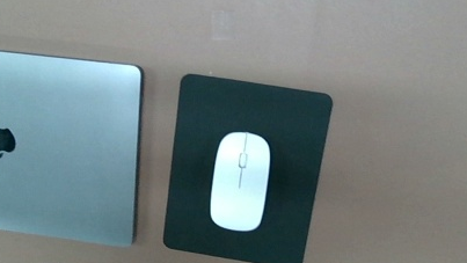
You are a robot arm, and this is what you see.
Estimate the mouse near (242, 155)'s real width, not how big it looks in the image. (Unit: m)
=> ~0.057 m
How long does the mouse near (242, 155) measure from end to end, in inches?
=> ~4.3 in
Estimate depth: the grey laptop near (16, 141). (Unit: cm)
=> ~50.5 cm
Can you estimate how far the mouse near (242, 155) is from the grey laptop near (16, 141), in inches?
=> ~10.1 in
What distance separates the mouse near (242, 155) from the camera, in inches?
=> ~18.7 in
